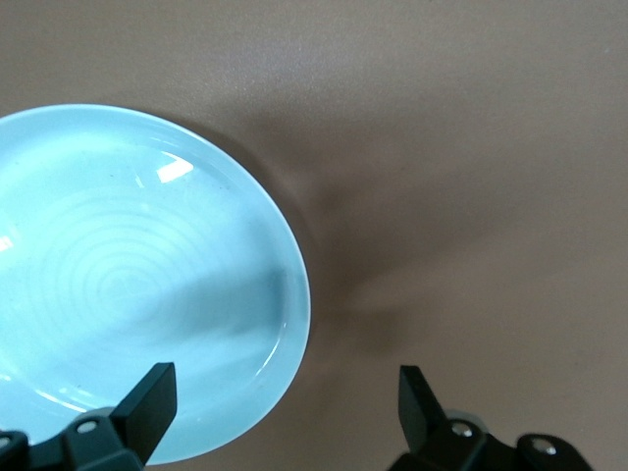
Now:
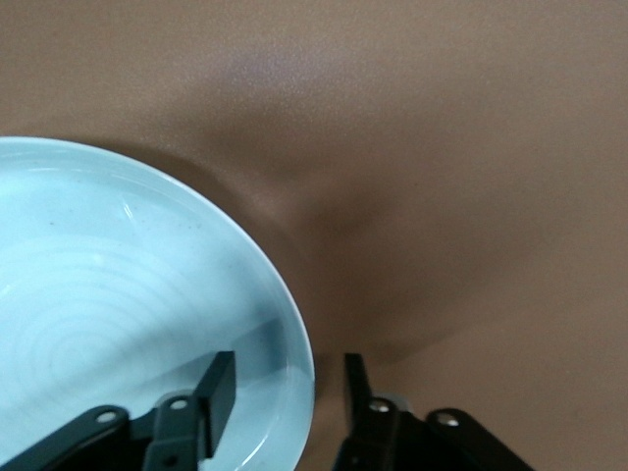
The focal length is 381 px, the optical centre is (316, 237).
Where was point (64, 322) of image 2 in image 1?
[112, 256]
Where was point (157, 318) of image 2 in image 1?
[187, 259]
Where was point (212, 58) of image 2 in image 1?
[250, 55]
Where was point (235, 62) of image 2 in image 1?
[267, 60]
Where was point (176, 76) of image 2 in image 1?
[220, 66]
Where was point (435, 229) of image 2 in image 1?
[414, 206]
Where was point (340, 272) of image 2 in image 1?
[337, 234]
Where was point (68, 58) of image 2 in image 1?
[137, 46]
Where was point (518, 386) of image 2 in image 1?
[472, 340]
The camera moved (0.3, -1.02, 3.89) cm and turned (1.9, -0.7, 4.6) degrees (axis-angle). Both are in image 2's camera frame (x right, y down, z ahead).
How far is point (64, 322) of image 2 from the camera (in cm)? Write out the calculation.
In image 1: (112, 256)
Lens distortion: small
Corrected for the turn = (112, 256) rotated by (-1.9, 0.7, -4.6) degrees = (120, 285)
Disparity in x = 120 − 64 = 56 px
Pixels from centre = 120 − 316 = -196 px
Depth = (focal length × move right − pixels from centre × move ahead) ÷ disparity = (381 × 0.3 − (-196) × 3.89) ÷ 56 = (114.3 − (-762.44)) ÷ 56 = 876.74 ÷ 56 = 15.7 cm
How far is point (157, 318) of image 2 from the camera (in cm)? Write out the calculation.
In image 1: (187, 259)
Lens distortion: small
Corrected for the turn = (187, 259) rotated by (-1.9, 0.7, -4.6) degrees = (194, 282)
Disparity in x = 194 − 157 = 37 px
Pixels from centre = 194 − 316 = -122 px
Depth = (focal length × move right − pixels from centre × move ahead) ÷ disparity = (381 × 0.3 − (-122) × 3.89) ÷ 37 = (114.3 − (-474.58)) ÷ 37 = 588.88 ÷ 37 = 15.9 cm
